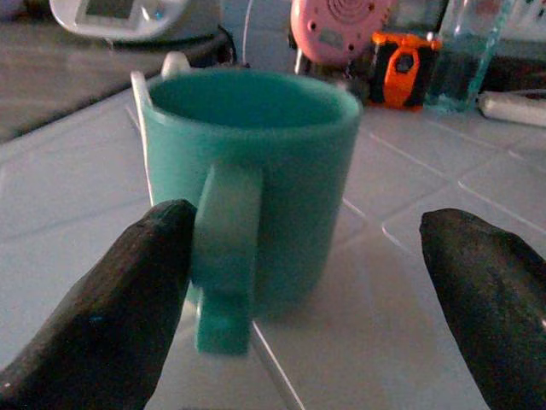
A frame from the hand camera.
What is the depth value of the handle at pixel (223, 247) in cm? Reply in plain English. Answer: Looking through the camera, the handle at pixel (223, 247) is about 7.3 centimeters away.
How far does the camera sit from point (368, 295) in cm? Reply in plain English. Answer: The camera sees point (368, 295) at a depth of 17.3 centimeters.
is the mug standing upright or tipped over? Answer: it's standing upright.
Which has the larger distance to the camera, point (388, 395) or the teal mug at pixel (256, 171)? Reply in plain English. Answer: Ranking point (388, 395) and the teal mug at pixel (256, 171) by depth, the farther comes out as point (388, 395).
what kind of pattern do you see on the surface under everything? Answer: it's pale tiles with lines running between them.
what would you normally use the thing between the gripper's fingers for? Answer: it's normally used for drinking things like coffee or tea.
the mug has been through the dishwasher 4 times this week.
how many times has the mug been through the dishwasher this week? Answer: 4 times
